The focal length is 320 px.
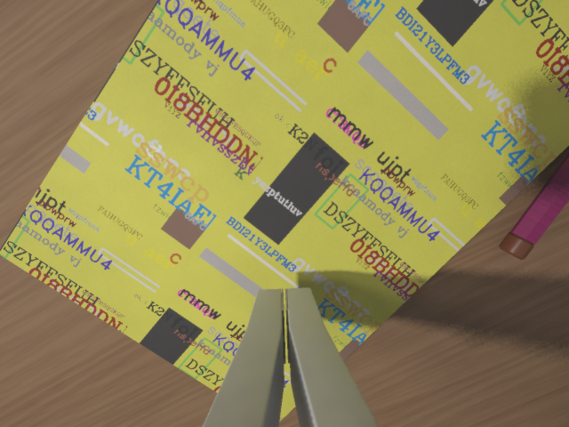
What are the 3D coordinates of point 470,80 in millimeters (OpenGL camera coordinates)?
(69, 49, -117)

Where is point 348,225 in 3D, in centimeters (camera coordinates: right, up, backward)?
(2.7, -0.5, -13.2)

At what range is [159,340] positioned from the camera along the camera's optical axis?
14.6 cm

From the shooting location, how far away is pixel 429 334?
160 millimetres

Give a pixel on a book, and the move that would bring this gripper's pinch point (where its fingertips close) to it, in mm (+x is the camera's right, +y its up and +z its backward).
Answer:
(293, 163), offset (3, 58, -4)

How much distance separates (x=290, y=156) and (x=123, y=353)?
0.13 m

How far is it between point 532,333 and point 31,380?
0.851ft

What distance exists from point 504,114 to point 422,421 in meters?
0.16

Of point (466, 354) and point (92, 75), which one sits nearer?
point (92, 75)

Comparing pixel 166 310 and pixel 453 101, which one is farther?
pixel 166 310

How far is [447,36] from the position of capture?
0.11m

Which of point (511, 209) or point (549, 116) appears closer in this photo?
point (549, 116)

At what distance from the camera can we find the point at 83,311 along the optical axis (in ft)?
0.51

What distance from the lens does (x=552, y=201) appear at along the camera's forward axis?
0.430 feet

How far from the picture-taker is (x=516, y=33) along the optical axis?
113 mm

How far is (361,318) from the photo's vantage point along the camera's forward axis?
144 millimetres

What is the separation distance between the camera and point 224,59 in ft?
0.38

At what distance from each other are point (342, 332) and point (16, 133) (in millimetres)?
165
